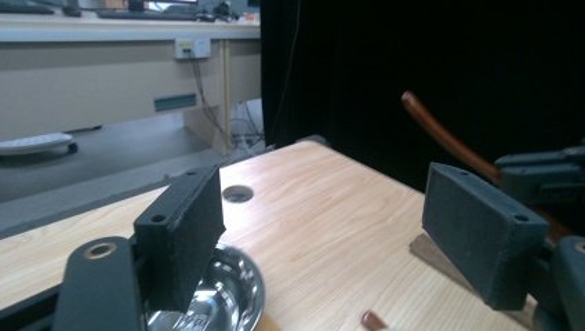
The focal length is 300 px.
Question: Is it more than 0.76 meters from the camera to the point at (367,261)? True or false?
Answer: False

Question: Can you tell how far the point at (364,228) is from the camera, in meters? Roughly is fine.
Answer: ~0.43 meters

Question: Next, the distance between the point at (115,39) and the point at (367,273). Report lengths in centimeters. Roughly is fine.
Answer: ~132 centimeters

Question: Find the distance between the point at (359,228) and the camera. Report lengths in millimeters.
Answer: ~425 millimeters

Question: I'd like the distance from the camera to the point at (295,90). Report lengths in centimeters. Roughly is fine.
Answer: ~150 centimeters

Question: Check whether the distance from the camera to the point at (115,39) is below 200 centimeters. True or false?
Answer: True

